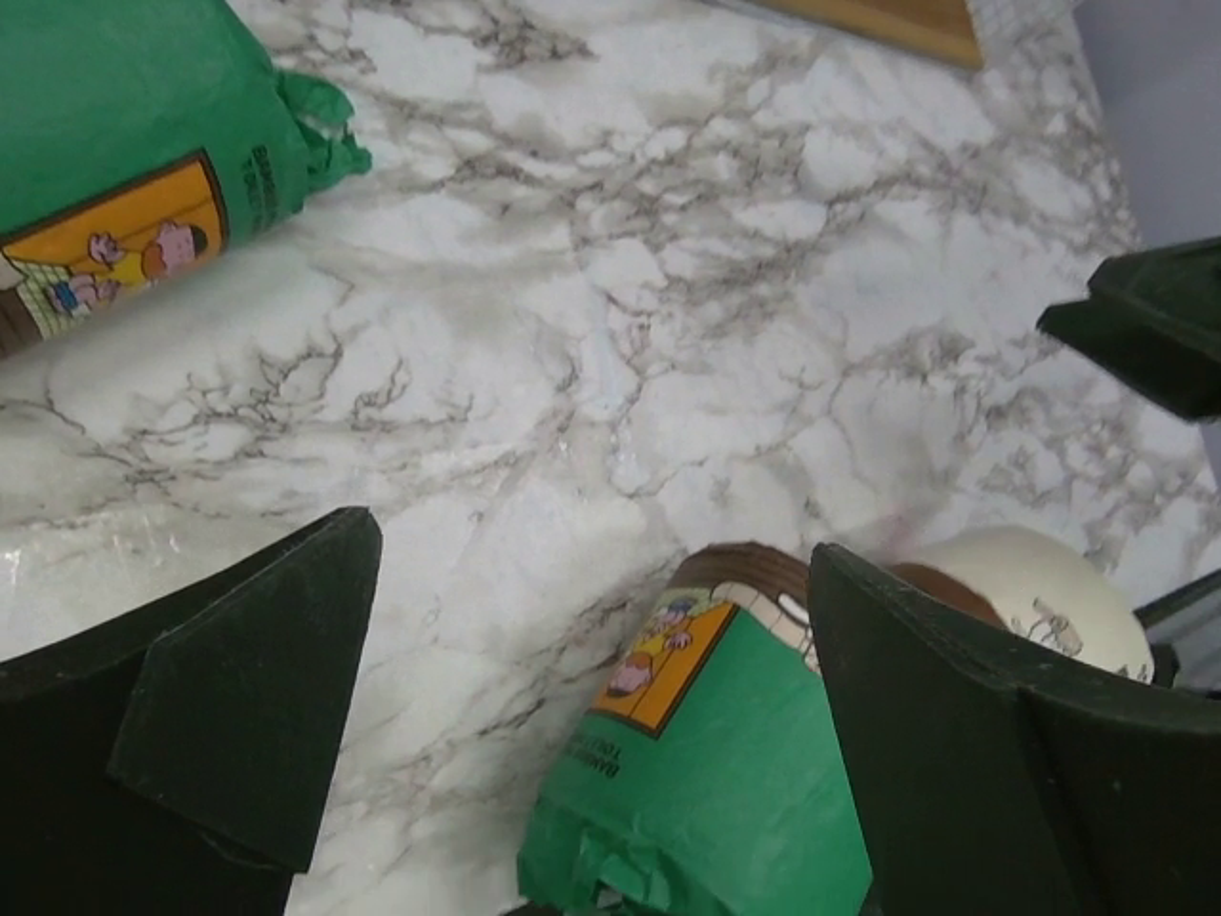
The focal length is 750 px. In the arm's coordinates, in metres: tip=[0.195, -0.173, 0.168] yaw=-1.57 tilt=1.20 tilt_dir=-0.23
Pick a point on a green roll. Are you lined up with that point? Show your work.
Green roll: at (159, 144)
Going straight down, the gripper lands at: (393, 611)
Gap right in the picture ≈ -0.090 m
Gap up in the picture ≈ 0.111 m
Picture right, in the arm's axes = (cos(yaw), sin(yaw)) = (cos(-1.57), sin(-1.57)) = (0.001, -1.000)
Picture up, in the arm's axes = (-sin(yaw), cos(yaw)) = (1.000, 0.001)
Move = gap right · picture right + gap up · picture up = -0.090 · (0.001, -1.000) + 0.111 · (1.000, 0.001) = (0.111, 0.090) m
New position = tip + move = (0.195, -0.173) + (0.111, 0.090) = (0.306, -0.083) m
Distance to move = √(0.111² + 0.090²) = 0.143 m
Lined up (within 0.02 m)? 0.143 ≥ 0.02, so no
